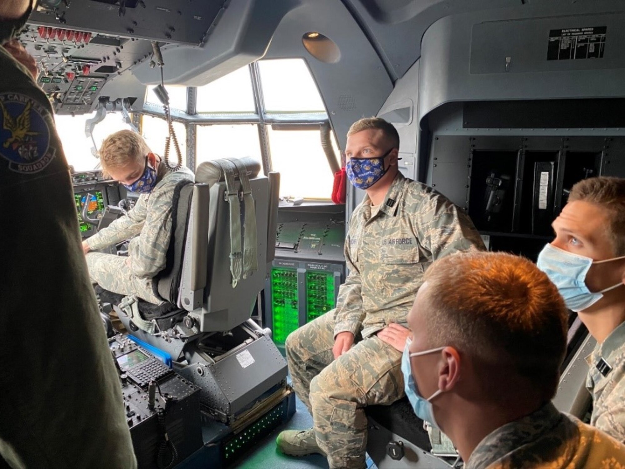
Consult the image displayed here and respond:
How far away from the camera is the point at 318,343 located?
2.54 m

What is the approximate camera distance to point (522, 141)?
2.82 meters

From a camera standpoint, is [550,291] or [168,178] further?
[168,178]

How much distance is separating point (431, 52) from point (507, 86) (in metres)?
0.53

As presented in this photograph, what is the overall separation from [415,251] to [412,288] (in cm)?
19

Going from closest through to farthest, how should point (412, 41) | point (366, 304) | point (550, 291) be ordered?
point (550, 291)
point (366, 304)
point (412, 41)

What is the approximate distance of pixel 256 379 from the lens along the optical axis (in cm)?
278

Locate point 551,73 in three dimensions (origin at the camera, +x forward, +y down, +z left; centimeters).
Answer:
(249, -89, -132)

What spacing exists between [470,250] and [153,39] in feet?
7.34

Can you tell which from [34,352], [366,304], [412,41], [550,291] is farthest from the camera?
[412,41]

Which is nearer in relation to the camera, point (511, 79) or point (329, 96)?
point (511, 79)

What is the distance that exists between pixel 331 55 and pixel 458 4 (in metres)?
1.16

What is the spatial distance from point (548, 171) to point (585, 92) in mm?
531

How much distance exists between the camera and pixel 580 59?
2444 mm

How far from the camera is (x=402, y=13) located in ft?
9.70

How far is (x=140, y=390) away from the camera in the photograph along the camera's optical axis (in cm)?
232

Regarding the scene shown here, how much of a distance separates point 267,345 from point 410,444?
132 cm

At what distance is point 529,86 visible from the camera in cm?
254

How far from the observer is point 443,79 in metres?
2.71

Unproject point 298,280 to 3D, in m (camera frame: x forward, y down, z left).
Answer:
(4.17, 0.42, 0.13)

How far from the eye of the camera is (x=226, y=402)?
259cm

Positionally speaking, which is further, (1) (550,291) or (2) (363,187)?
(2) (363,187)

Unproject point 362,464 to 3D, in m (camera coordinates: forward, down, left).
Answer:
(2.09, 1.07, -0.23)
